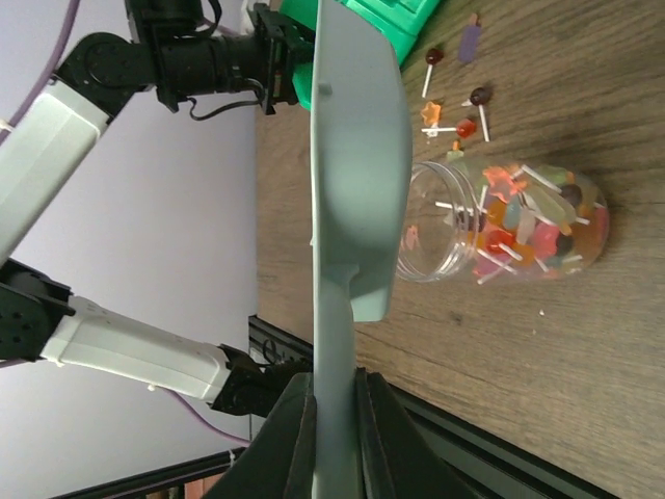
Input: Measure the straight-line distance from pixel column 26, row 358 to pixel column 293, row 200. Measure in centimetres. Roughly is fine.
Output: 40 centimetres
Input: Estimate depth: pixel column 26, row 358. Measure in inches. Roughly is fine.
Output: 15 inches
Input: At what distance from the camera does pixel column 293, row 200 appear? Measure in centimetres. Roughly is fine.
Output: 65 centimetres
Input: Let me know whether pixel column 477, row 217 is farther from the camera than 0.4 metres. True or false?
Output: False
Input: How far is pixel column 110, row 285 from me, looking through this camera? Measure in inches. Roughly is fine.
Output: 29 inches
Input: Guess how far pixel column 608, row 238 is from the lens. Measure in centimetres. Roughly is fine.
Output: 24 centimetres
